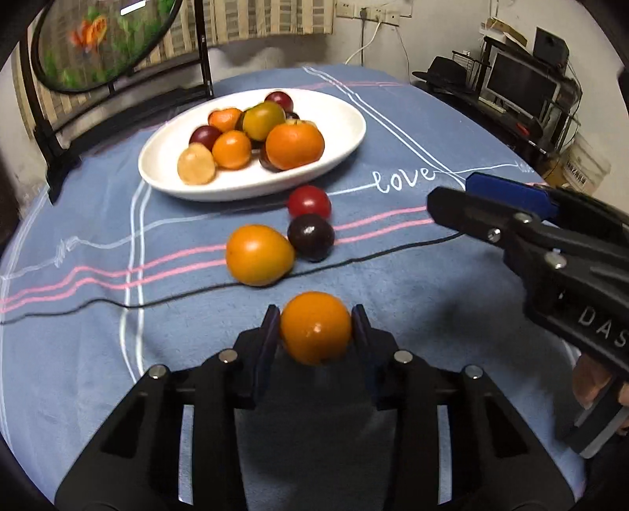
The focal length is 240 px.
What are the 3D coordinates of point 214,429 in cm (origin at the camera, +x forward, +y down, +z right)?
(4.5, 4.6, -2.6)

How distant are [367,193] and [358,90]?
27.3cm

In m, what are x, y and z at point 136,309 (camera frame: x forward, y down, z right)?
(0.134, 0.043, -0.126)

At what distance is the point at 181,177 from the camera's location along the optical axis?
18.7cm

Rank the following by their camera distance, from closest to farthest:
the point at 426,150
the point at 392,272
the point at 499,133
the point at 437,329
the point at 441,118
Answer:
the point at 437,329, the point at 392,272, the point at 426,150, the point at 441,118, the point at 499,133

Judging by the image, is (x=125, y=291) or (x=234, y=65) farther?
(x=234, y=65)

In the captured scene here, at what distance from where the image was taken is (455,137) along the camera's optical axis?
272 mm

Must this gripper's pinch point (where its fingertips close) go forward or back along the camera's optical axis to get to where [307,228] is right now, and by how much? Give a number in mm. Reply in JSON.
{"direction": "forward", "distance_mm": 20}

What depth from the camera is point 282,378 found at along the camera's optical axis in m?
0.118

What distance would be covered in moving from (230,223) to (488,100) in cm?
118.4

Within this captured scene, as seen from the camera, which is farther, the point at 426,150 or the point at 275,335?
the point at 426,150

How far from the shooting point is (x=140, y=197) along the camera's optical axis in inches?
7.83

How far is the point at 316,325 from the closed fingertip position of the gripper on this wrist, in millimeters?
26

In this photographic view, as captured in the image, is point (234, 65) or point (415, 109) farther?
point (234, 65)

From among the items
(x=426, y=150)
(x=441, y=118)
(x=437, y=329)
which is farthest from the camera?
(x=441, y=118)

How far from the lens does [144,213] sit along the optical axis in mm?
185

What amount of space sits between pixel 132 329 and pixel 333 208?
0.581ft

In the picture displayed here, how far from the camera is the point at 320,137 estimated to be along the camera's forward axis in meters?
0.168

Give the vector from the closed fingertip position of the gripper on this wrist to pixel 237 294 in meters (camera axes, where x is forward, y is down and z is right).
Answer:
(0.016, -0.006, -0.048)

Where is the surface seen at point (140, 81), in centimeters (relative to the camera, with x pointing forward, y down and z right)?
(24.1, -27.3, -28.1)

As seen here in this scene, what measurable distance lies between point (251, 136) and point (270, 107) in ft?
0.106

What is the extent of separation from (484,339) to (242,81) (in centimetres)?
56.7

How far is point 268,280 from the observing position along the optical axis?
14.2 centimetres

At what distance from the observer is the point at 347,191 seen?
0.204 meters

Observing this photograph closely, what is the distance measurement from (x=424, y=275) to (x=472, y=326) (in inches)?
2.00

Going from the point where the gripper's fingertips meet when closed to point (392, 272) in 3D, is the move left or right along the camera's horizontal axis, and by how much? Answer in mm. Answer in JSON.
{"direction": "right", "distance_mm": 53}

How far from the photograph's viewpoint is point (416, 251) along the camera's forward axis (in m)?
0.166
